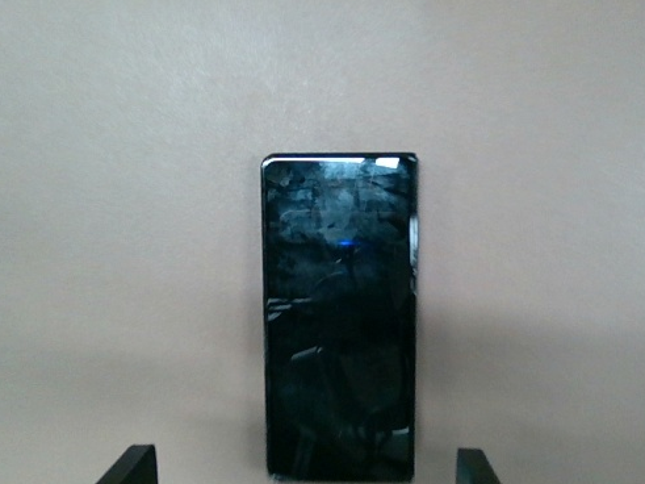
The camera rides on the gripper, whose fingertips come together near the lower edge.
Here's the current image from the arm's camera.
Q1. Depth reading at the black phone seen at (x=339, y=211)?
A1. 8.9 inches.

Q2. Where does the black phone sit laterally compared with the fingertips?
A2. 0.4 inches to the right.

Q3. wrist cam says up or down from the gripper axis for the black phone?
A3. Up.

